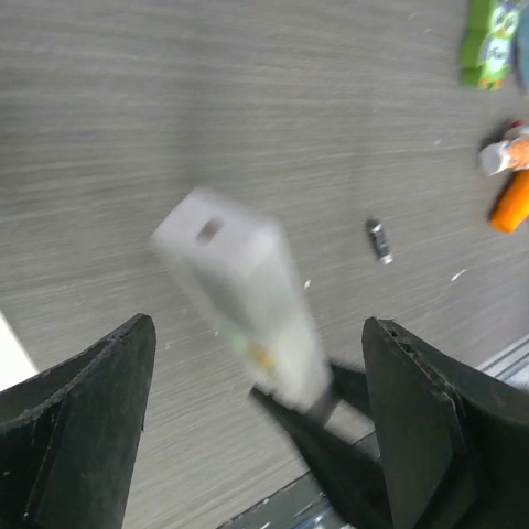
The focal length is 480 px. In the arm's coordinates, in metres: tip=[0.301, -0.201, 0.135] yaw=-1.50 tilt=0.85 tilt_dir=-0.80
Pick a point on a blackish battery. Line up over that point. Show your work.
Blackish battery: pixel (374, 226)
Spot straight below the gripper: (103, 235)
Offset right in the image ≈ 0.210 m
Offset up in the image ≈ -0.033 m
Image right, in the arm's axes = (cos(yaw), sin(yaw)) = (cos(-1.50), sin(-1.50)) = (0.071, -0.997)
Image up, in the arm's axes = (-sin(yaw), cos(yaw)) = (0.997, 0.071)
Move = offset right × image right + offset up × image up = 0.210 × (0.071, -0.997) + (-0.033) × (0.997, 0.071) = (-0.018, -0.212) m
Goal = tip + move = (0.301, -0.201) + (-0.018, -0.212) = (0.283, -0.413) m
Distance to move = √((-0.018)² + (-0.212)²) = 0.213 m
Lined up to begin with (within 0.02 m)? 0.213 ≥ 0.02, so no
